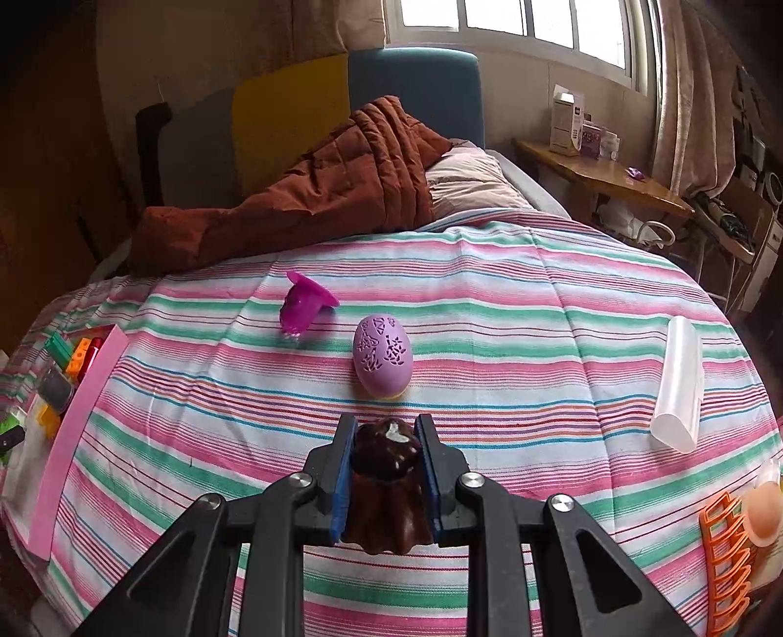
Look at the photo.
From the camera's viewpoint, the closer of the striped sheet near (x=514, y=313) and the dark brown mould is the dark brown mould.
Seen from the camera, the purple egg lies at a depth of 0.21 m.
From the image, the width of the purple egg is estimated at 0.04 m.
